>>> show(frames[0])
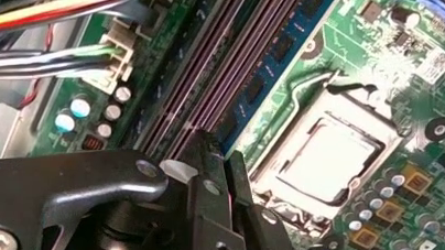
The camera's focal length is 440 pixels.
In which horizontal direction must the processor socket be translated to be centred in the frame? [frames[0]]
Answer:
left
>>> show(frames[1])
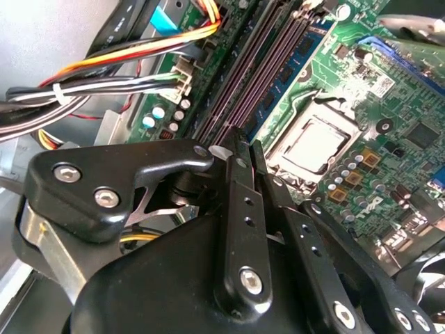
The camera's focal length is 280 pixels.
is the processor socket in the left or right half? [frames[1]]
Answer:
right
